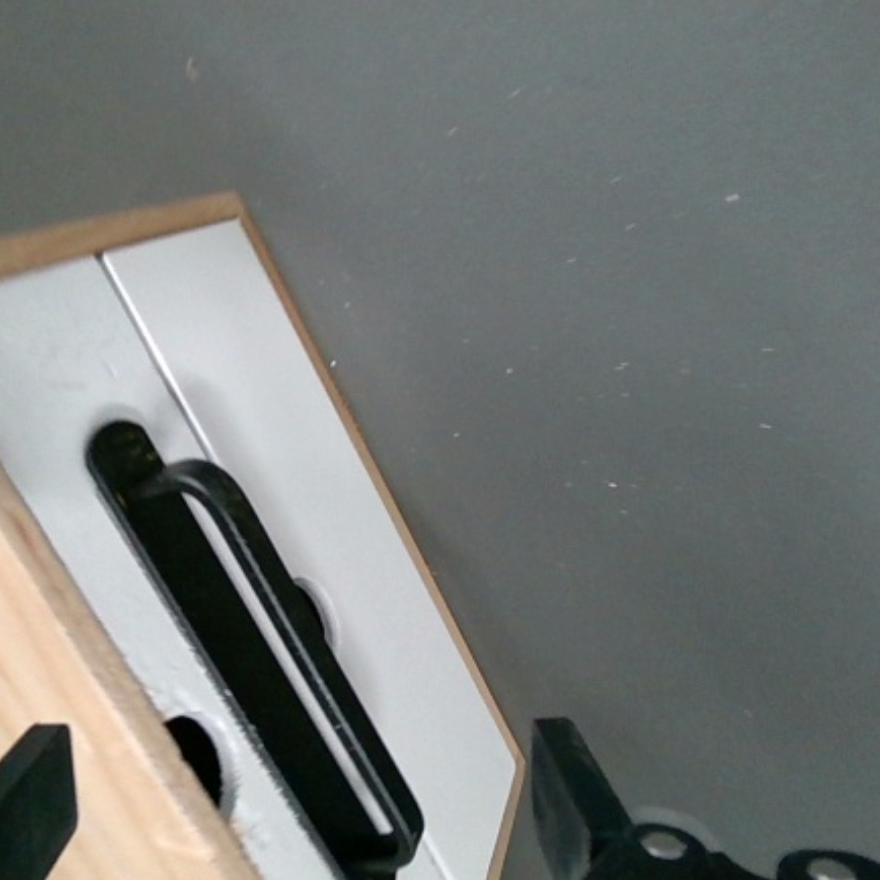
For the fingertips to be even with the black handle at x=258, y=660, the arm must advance 9.2 centimeters.
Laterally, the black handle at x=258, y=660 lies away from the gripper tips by 2.1 centimeters to the left.
